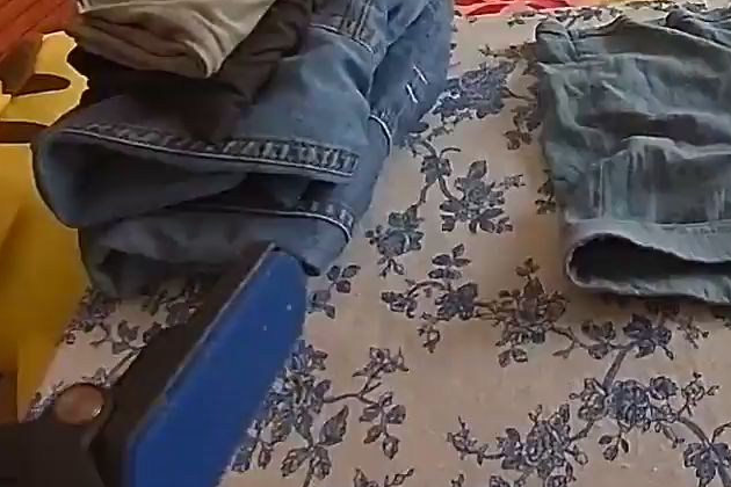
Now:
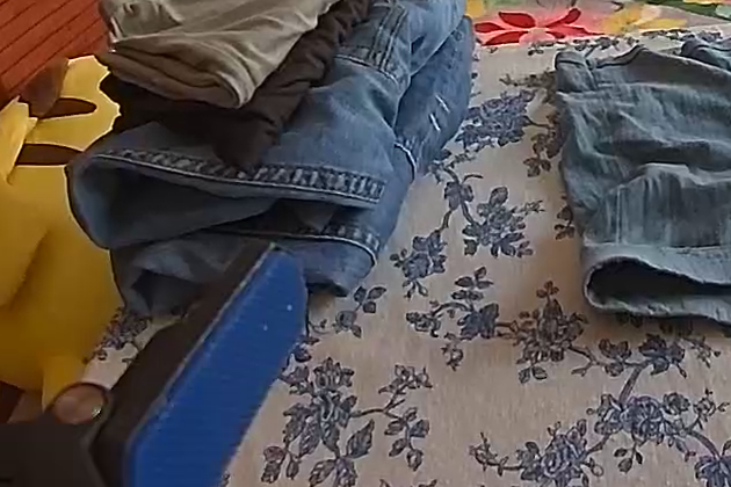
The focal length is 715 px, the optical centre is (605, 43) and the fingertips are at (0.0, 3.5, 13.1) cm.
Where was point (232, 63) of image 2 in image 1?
[200, 31]
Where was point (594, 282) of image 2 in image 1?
[576, 260]
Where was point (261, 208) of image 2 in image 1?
[230, 183]
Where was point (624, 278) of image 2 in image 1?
[608, 256]
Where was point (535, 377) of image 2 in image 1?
[515, 360]
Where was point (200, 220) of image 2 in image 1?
[168, 197]
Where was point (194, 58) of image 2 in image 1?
[161, 27]
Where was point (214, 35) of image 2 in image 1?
[182, 3]
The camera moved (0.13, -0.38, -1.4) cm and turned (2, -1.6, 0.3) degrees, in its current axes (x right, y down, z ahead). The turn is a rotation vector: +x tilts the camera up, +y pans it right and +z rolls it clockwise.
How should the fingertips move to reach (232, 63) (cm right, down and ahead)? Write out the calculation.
Match in image 1: (200, 31)
Lens distortion: too large to triangulate
Depth by eye ~ 28.9 cm
Right of the camera ~ -16.7 cm
Down from the camera ~ 0.9 cm
Offset = (right, down, depth) - fingertips = (-16.7, 0.9, 28.9) - (0.0, 3.5, 13.1) = (-16.7, -2.6, 15.8) cm
Between the fingers? no
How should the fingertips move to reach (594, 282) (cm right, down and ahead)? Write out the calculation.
Match in image 1: (576, 260)
Lens distortion: small
With the camera's turn undone = (576, 260) rotated by (-2, 1.6, -0.3) degrees = (597, 287)
Parallax in y = 287 - 282 = 5 px, too small to triangulate
Depth by eye ~ 31.4 cm
Right of the camera ~ -0.5 cm
Down from the camera ~ 10.9 cm
Offset = (right, down, depth) - fingertips = (-0.5, 10.9, 31.4) - (0.0, 3.5, 13.1) = (-0.5, 7.4, 18.3) cm
Between the fingers? no
